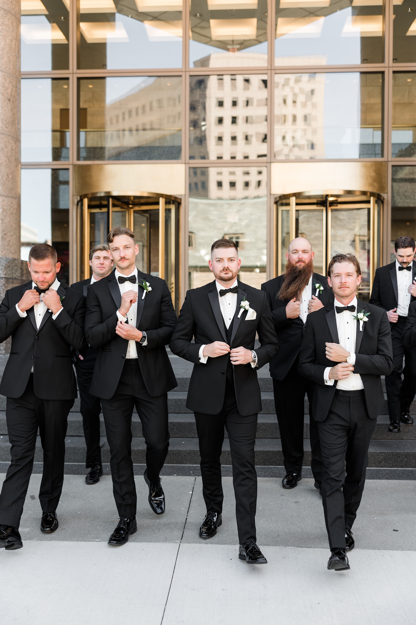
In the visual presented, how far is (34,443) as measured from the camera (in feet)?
13.0

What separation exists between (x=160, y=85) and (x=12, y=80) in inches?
144

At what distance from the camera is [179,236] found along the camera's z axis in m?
11.1

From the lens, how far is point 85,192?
11195 mm

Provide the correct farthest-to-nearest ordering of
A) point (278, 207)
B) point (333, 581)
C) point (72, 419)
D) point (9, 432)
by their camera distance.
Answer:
point (278, 207), point (72, 419), point (9, 432), point (333, 581)

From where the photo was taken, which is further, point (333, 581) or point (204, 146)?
point (204, 146)

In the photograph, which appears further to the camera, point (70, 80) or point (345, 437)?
point (70, 80)

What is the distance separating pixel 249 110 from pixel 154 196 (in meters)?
2.74

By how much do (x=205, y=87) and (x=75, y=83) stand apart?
276 cm

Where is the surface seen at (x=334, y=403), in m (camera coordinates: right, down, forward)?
(0.84, 0.60, 3.57)

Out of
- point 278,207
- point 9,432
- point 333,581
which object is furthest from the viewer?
point 278,207

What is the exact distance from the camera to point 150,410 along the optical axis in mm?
4039

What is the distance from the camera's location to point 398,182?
432 inches

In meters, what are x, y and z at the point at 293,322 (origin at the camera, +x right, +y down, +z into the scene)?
(0.76, 0.09, 4.80)

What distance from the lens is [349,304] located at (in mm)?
3639

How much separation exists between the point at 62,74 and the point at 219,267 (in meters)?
9.60

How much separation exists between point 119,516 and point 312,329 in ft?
6.83

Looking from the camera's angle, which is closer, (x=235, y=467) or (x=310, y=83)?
(x=235, y=467)

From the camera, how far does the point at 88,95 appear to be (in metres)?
11.5

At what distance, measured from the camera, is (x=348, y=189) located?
10.9 meters

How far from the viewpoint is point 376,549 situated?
3.71 metres

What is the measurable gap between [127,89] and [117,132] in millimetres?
983

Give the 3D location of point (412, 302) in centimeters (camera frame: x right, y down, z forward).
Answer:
(186, -9, 490)
